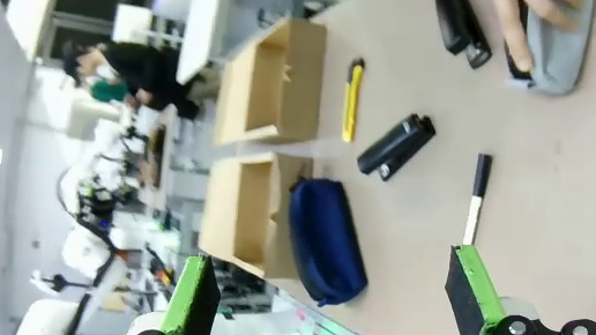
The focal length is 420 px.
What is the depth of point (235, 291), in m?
2.57
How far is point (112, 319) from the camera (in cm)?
452.7
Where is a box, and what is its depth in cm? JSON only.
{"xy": [253, 92], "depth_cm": 96.7}
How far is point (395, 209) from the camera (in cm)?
59.7
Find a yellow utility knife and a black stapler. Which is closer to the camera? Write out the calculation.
Yellow utility knife: at (358, 65), depth ≈ 71.7 cm
Black stapler: at (389, 154), depth ≈ 57.3 cm
Depths: 57.3 < 71.7
Closer: black stapler
